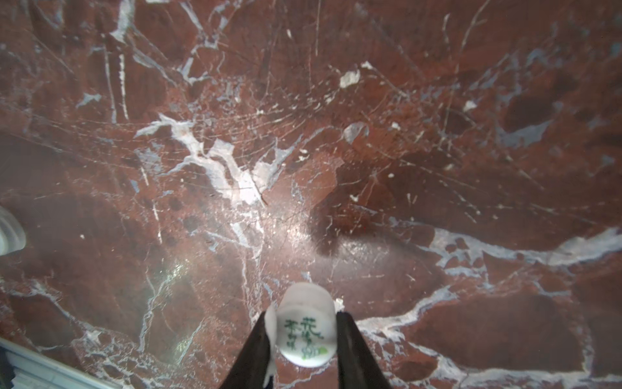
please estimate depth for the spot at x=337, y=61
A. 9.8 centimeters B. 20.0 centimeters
A
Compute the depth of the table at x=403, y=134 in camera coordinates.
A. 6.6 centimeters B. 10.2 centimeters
B
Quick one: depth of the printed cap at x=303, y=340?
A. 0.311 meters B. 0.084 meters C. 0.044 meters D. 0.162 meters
B
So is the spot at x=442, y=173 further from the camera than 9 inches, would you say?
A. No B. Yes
A
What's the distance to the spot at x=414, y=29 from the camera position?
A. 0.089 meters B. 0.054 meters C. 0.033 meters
A
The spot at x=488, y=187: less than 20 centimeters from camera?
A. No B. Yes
B
